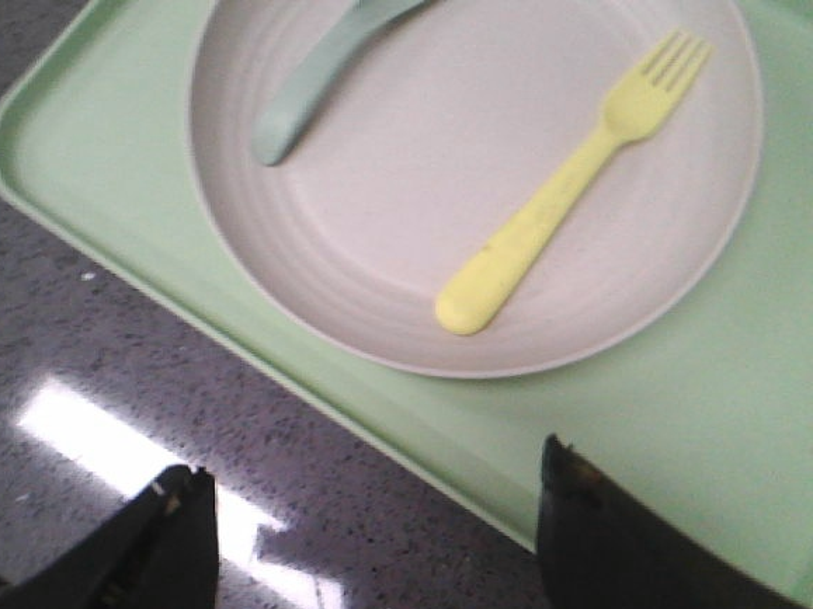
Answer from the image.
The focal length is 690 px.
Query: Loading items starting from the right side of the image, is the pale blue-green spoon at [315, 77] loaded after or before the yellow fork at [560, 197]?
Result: After.
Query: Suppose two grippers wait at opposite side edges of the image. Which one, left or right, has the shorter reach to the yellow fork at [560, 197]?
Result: Right.
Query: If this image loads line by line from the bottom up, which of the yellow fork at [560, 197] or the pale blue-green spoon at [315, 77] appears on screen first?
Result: The yellow fork.
